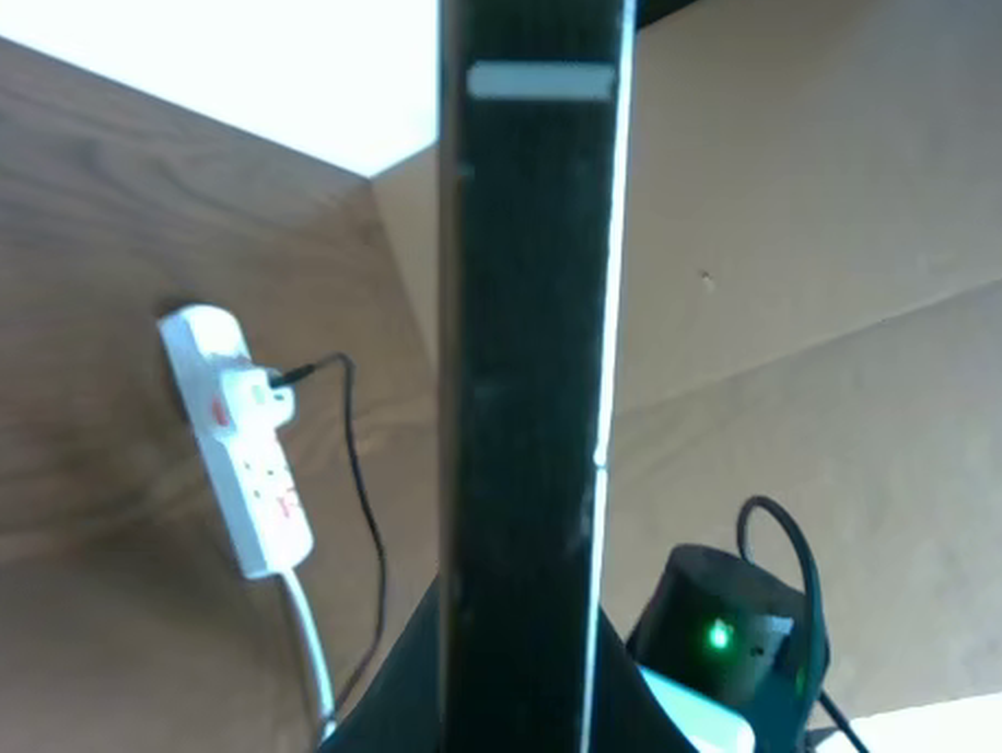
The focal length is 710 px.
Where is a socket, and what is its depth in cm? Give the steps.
Pixel: (235, 410)
Endpoints: (206, 304), (294, 563)
Size in the image = sqrt((294 - 206)^2 + (563 - 304)^2) = 274 px
Real size: about 20.3 cm
Depth = focal length * real size / size in the image = 710 * 20.3 / 274 = 52.6 cm
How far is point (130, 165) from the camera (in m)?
0.55
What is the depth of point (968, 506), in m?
0.73
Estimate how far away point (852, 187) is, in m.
0.75
